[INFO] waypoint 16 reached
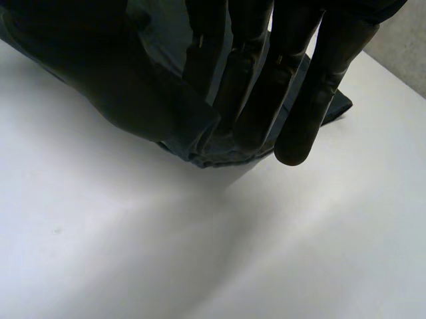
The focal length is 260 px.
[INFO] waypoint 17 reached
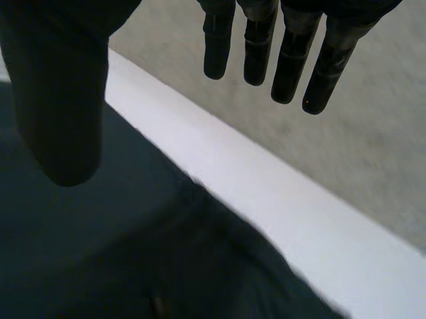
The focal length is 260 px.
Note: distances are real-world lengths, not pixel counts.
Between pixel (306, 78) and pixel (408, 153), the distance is 27.3 cm.
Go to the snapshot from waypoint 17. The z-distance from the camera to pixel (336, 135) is 61.5 cm.
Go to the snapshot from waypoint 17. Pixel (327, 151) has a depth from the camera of 63.1 cm.
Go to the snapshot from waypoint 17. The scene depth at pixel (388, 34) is 53.5 cm.
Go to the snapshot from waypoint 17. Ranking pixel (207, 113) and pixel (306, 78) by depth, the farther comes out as pixel (207, 113).
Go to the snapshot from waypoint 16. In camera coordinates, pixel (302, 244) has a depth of 24.4 cm.
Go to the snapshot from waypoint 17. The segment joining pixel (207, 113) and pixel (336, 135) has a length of 32.9 cm.
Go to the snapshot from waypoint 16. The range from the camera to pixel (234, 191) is 25.6 cm.
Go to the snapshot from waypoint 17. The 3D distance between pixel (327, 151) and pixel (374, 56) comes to 22.7 cm.
